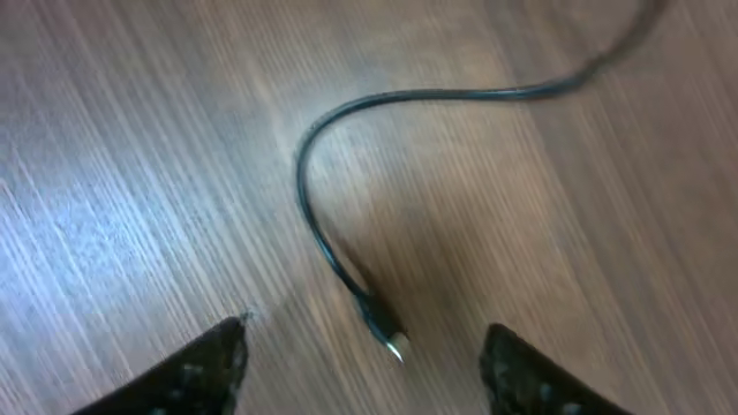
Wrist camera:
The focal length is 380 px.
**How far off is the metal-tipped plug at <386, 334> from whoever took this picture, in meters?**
0.145 meters.

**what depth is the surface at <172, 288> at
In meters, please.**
0.145 meters.

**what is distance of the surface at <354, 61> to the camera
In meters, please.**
0.143 meters.

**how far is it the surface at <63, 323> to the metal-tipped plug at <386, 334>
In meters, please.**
0.127 meters.

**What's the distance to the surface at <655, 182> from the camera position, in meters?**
0.146 meters.

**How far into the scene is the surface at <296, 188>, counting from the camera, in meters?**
0.144 meters.

